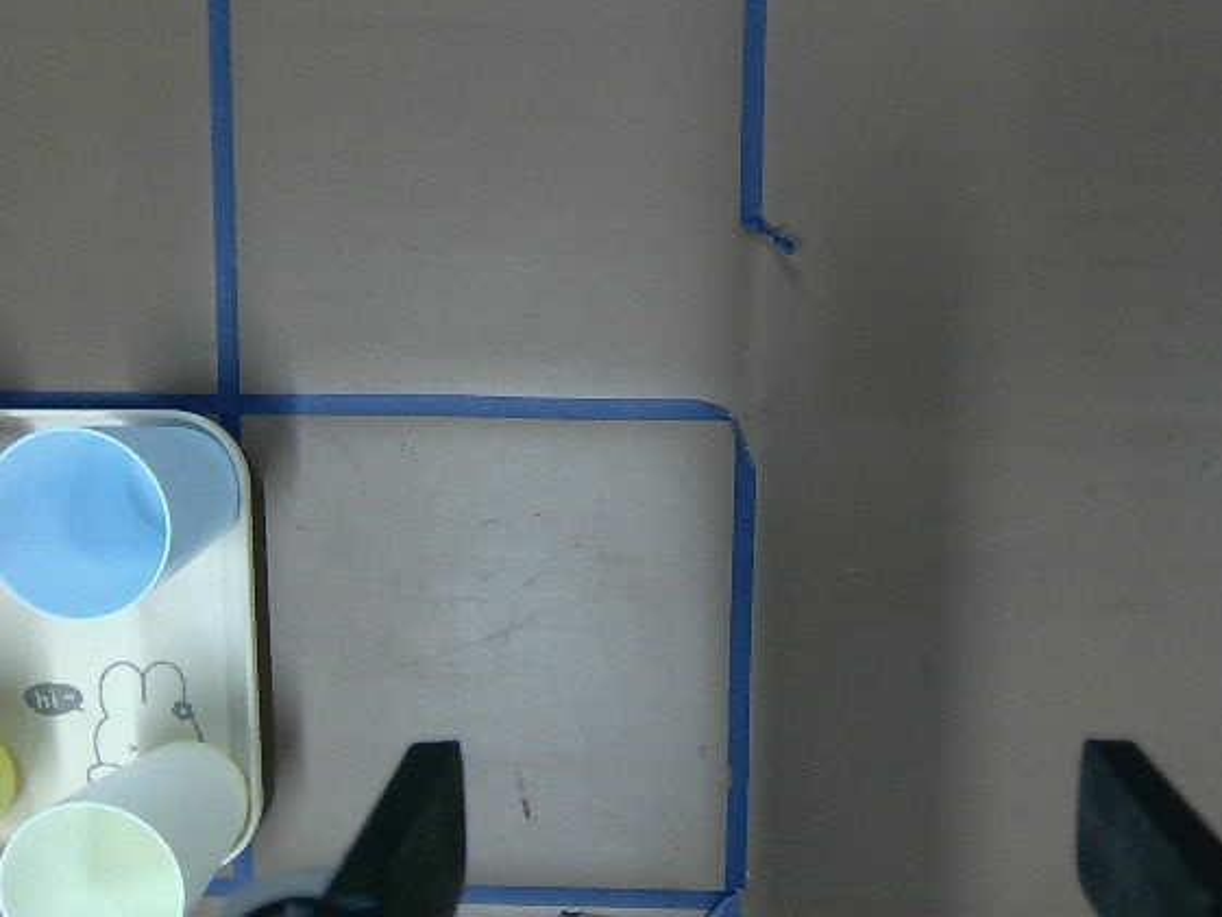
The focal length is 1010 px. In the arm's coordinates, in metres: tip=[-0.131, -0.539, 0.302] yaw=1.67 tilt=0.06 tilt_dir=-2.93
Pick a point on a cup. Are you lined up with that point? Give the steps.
Cup: at (103, 841)
Going straight down, the gripper lands at: (740, 488)
Offset right in the image ≈ -0.296 m
Offset up in the image ≈ -0.155 m
Image right, in the arm's axes = (cos(yaw), sin(yaw)) = (cos(1.67), sin(1.67)) = (-0.099, 0.995)
Image up, in the arm's axes = (-sin(yaw), cos(yaw)) = (-0.995, -0.099)
Move = offset right × image right + offset up × image up = -0.296 × (-0.099, 0.995) + (-0.155) × (-0.995, -0.099) = (0.184, -0.279) m
Goal = tip + move = (-0.131, -0.539) + (0.184, -0.279) = (0.053, -0.818) m
Length of the move = √(0.184² + (-0.279)²) = 0.334 m
Lined up (within 0.02 m)? 0.334 ≥ 0.02, so no
